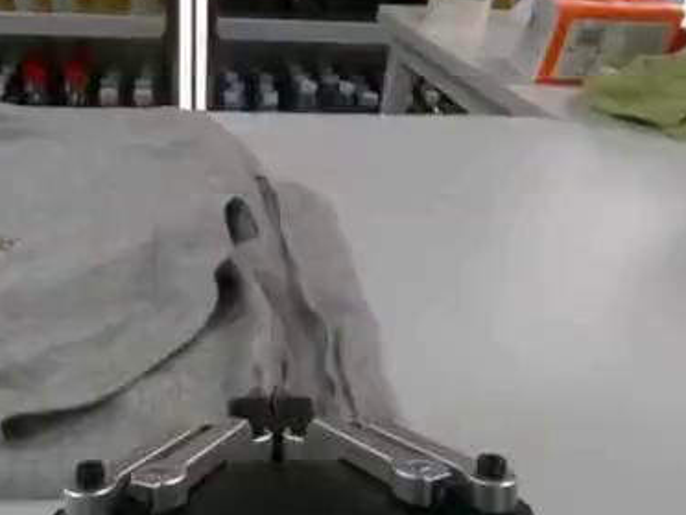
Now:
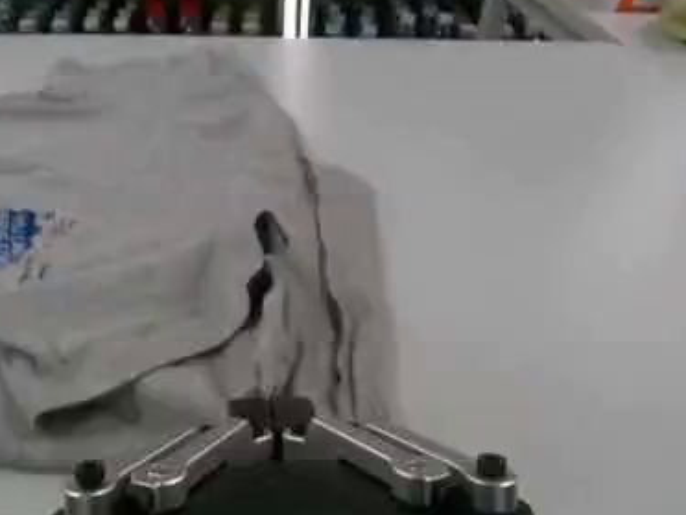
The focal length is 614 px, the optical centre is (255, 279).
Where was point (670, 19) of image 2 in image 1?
[597, 93]
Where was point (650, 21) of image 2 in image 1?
[574, 94]
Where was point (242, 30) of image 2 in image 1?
[134, 97]
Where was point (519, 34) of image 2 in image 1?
[420, 104]
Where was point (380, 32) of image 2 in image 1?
[281, 101]
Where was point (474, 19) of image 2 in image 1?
[377, 88]
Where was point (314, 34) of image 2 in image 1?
[212, 103]
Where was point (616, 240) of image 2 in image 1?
[653, 386]
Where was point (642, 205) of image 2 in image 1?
[661, 327]
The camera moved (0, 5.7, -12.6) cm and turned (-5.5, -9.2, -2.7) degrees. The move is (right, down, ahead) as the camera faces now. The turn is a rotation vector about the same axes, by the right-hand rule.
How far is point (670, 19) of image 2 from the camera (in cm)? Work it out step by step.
Match in image 1: (597, 93)
Lens distortion: small
Without the rotation = (597, 93) rotated by (5.5, 9.2, 2.7) degrees = (768, 22)
Parallax in x = 768 − 670 = 98 px
Pixels from centre = 768 − 255 = 513 px
Depth = (focal length × move right − pixels from centre × move ahead) / parallax = (614 × 0 − 513 × (-12.6)) / 98 = (0 − (-6463.8)) / 98 = 6463.8 / 98 = 66.0 cm
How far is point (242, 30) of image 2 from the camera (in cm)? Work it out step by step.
Match in image 1: (134, 97)
Lens distortion: small
Without the rotation = (134, 97) rotated by (5.5, 9.2, 2.7) degrees = (242, 31)
Parallax in y = 31 − 30 = 1 px, too small to triangulate
Depth by eye ≈ 136.2 cm
